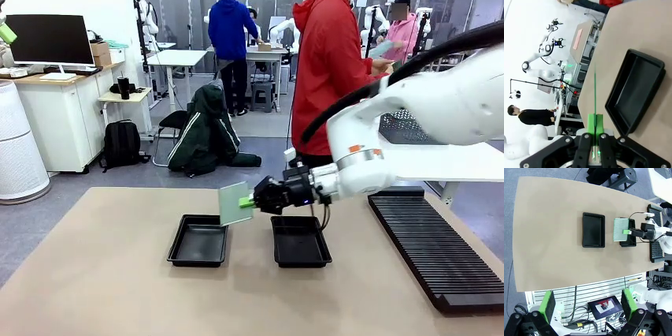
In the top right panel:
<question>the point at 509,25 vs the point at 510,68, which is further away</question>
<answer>the point at 510,68</answer>
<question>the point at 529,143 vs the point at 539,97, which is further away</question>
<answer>the point at 539,97</answer>
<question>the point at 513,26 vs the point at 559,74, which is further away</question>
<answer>the point at 513,26</answer>
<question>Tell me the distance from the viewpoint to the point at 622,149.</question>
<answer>about 9 centimeters</answer>
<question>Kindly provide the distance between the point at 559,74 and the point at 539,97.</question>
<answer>about 193 centimeters</answer>
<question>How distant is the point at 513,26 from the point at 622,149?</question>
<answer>about 343 centimeters</answer>
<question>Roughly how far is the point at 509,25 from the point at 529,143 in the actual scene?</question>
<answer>about 310 centimeters</answer>
